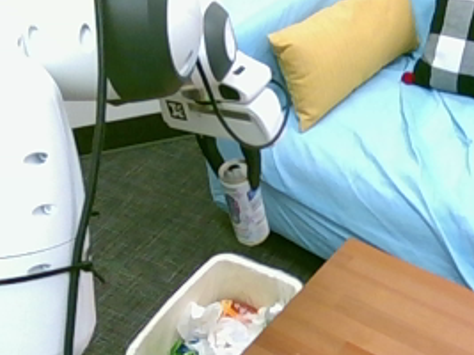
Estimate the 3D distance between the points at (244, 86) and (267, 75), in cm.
4.4
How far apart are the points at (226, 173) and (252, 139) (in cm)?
13.8
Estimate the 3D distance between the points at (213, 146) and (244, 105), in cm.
14.7
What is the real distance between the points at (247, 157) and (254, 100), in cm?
11.3
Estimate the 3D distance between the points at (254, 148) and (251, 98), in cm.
11.6
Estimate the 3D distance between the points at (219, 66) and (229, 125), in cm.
17.2
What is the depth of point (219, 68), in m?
0.827
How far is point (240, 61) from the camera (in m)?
0.950
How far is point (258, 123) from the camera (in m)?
0.955
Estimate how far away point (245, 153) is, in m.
1.033
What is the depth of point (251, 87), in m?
0.926
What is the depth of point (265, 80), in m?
0.946
